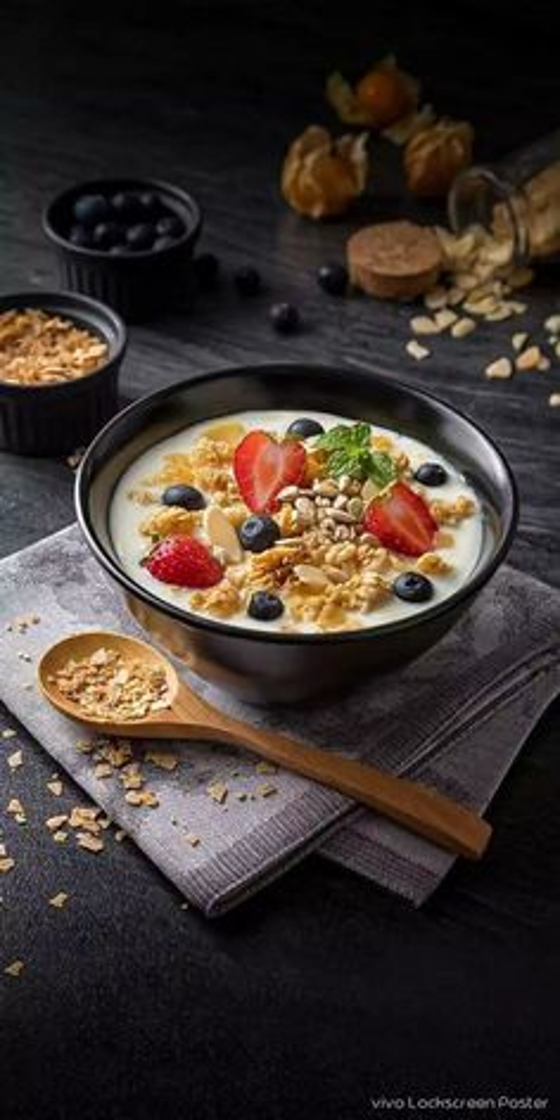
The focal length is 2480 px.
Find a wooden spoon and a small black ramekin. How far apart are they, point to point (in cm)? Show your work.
Wooden spoon: pixel (266, 746), depth ~ 82.2 cm
Small black ramekin: pixel (131, 269), depth ~ 107.3 cm
Gap in the image plane ~ 19.7 cm
Depth gap = 107.3 - 82.2 = 25.1 cm
Straight-line distance = sqrt(gap in the image plane**2 + depth gap**2) = sqrt(19.7**2 + 25.1**2) = 31.9 cm
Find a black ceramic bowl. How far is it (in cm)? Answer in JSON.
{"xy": [262, 648], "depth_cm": 80.0}
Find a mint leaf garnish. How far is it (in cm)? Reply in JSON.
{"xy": [357, 454], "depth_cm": 87.2}
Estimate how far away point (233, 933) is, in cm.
78.7
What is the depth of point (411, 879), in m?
0.794
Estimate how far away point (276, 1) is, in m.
1.358
